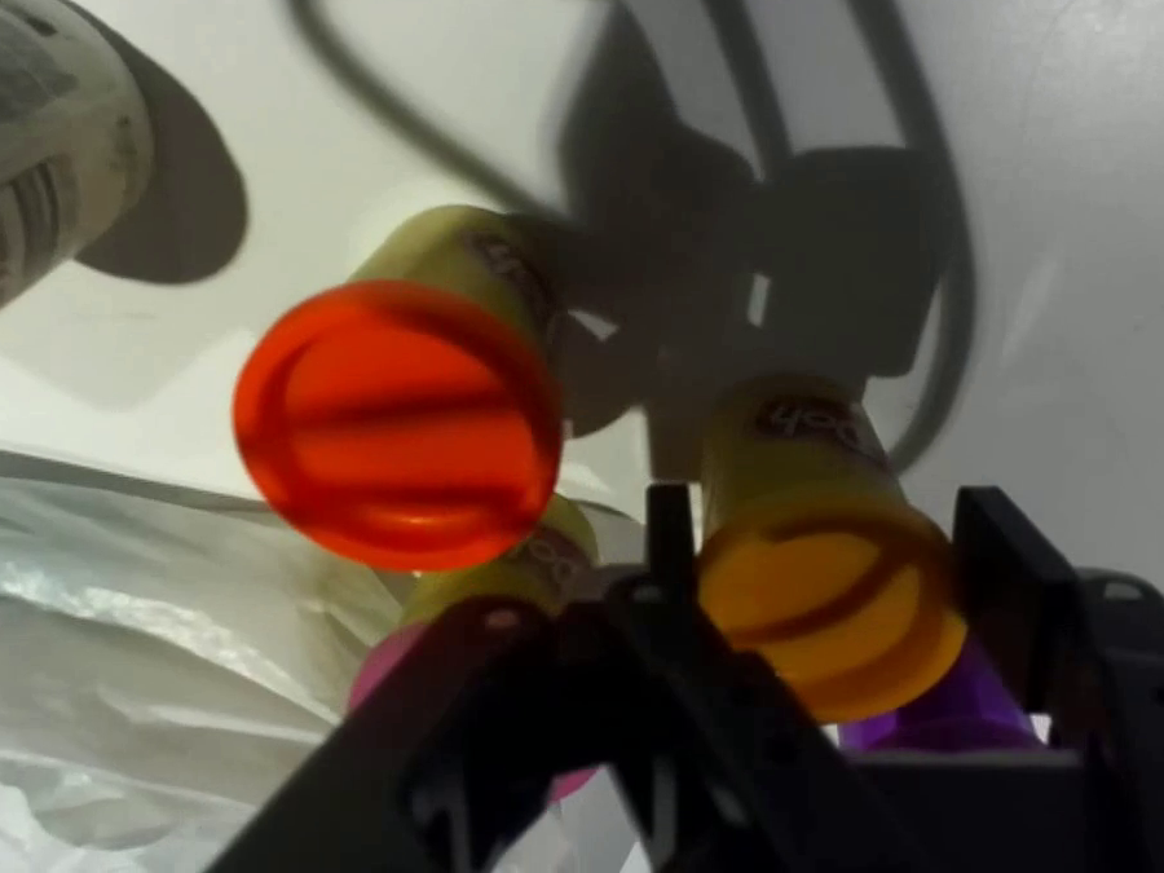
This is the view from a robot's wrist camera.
Question: Suppose the frame gets spun around a half turn. Would the orange lid @ (832, 613) then be to the left or right of the red-orange lid @ (397, 422)?
Answer: left

Question: As the camera sees it, on which side, right or left, is the red-orange lid @ (397, 422) free to be touched without a sideways swipe also catching the orange lid @ (832, 613)?
Answer: left

Question: Discarding the one that sits lower in the picture, which of the red-orange lid @ (397, 422) or the orange lid @ (832, 613) is kept?
Answer: the red-orange lid

Question: If you spun the picture half a turn, which of the red-orange lid @ (397, 422) or the orange lid @ (832, 613) would sit higher in the frame?
Answer: the orange lid

